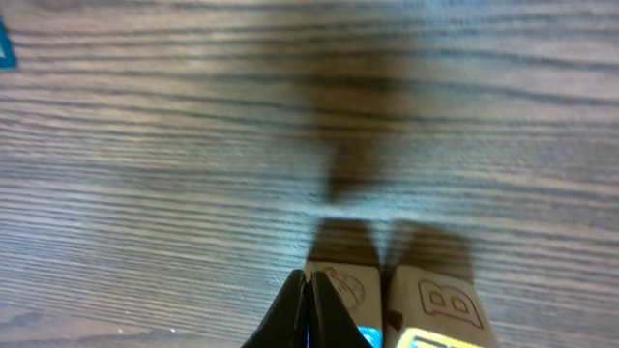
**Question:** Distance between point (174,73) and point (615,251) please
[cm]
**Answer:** It's about 16 centimetres.

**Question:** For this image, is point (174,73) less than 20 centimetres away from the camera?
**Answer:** Yes.

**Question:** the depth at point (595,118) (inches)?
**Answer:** About 4 inches from the camera.

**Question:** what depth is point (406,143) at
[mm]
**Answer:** Approximately 103 millimetres.

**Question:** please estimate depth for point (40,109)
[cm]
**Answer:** Looks like 12 centimetres.

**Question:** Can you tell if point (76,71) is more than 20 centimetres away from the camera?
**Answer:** No.

